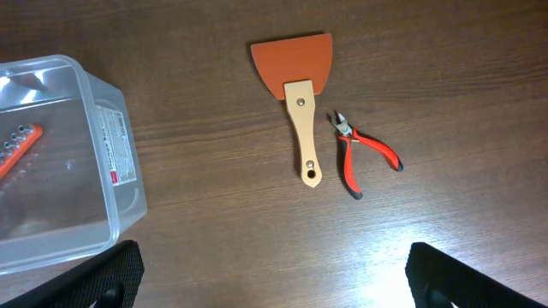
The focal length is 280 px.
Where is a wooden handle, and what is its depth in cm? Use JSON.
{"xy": [300, 91], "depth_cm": 33.7}
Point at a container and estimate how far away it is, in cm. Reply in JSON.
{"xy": [73, 201], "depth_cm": 35.1}
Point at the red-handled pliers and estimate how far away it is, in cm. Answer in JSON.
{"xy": [351, 135], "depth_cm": 34.8}
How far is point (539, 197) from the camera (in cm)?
36.4
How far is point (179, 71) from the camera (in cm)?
35.0
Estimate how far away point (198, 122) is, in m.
0.352
